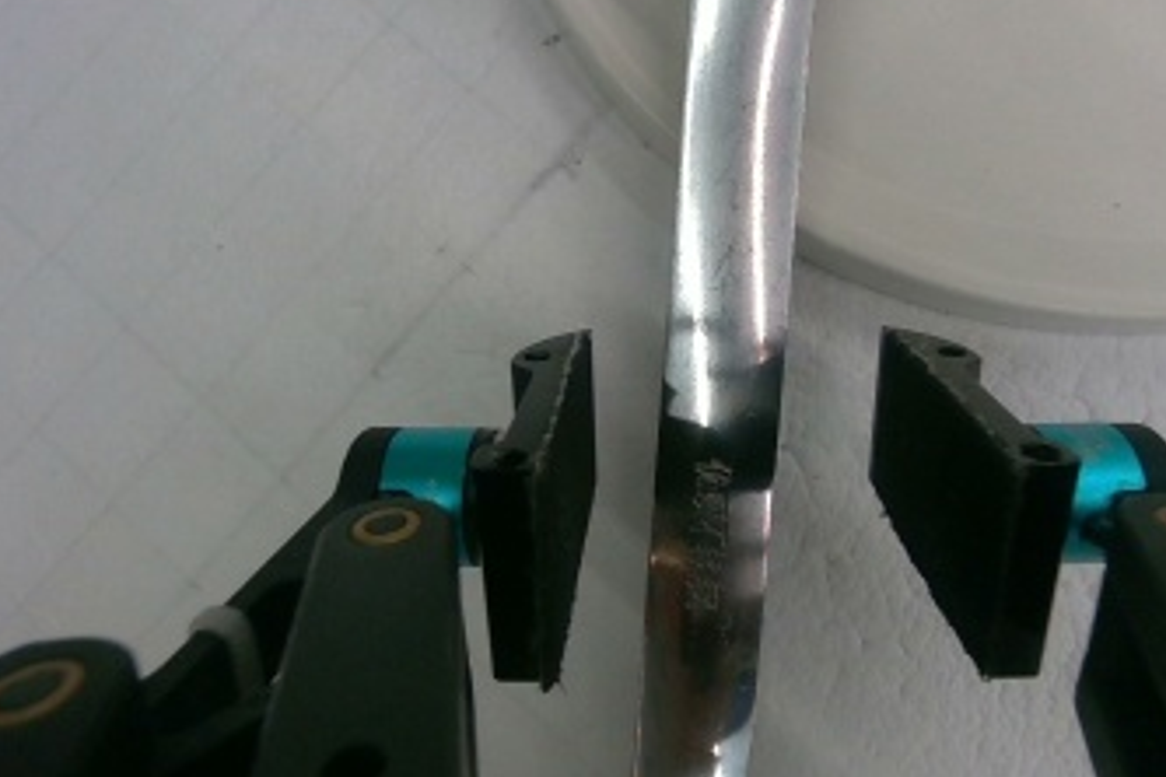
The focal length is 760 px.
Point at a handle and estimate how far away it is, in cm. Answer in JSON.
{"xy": [719, 470], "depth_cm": 8.9}
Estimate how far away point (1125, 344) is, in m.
0.12
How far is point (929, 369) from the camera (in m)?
0.08
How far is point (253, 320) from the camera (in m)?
0.13
